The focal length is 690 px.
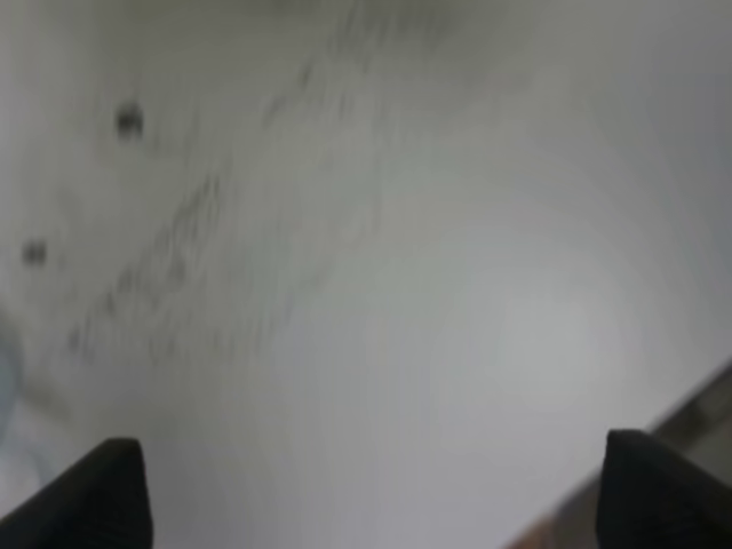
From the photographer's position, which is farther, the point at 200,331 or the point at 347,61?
the point at 200,331

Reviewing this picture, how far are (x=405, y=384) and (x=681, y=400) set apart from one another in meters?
0.104

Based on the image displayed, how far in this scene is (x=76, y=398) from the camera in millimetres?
304

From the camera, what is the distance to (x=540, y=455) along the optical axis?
0.283 m

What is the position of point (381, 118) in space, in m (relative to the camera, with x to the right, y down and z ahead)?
(0.006, -0.053, 0.240)

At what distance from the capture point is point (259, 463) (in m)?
0.304

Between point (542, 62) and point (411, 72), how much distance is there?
0.043 m

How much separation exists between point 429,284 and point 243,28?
0.112 m

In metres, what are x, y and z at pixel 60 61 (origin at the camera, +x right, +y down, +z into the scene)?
(-0.107, -0.075, 0.248)

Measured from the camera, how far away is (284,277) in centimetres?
27.2

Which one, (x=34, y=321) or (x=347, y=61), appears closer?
(x=347, y=61)

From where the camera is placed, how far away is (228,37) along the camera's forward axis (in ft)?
0.778

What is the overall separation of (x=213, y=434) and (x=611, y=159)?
0.195 m

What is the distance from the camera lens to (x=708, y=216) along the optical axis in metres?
0.240

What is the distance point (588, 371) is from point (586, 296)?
1.21 inches

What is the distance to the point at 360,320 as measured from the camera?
27.4 cm

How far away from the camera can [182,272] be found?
0.277 meters

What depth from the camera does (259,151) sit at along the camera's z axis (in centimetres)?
25.3

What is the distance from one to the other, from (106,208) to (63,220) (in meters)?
0.019

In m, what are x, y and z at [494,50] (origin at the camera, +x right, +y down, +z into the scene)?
(0.043, -0.072, 0.228)
